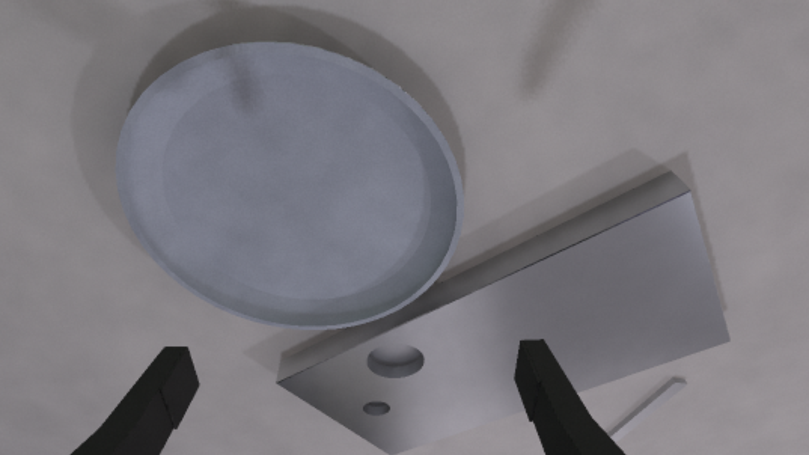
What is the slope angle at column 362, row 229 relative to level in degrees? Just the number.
0
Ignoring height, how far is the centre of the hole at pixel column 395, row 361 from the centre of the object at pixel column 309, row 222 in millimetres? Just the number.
97
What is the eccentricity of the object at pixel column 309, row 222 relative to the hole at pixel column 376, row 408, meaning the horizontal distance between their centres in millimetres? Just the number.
138
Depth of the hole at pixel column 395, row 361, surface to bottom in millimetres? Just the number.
8
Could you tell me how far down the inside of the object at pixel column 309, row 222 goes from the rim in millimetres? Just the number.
9
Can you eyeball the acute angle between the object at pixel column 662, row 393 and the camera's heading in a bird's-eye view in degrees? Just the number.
18
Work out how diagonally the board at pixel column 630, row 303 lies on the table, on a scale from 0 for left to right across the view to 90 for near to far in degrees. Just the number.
34
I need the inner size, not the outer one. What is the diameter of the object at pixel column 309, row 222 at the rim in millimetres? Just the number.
126
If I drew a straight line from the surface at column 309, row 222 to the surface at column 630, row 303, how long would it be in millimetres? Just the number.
152
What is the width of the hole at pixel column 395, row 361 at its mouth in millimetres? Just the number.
31
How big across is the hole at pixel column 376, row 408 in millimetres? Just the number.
16
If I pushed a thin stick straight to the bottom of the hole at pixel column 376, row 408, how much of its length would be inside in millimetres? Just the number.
6
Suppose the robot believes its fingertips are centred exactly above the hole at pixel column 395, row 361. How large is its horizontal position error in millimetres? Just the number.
92
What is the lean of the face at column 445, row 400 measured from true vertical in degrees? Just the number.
90
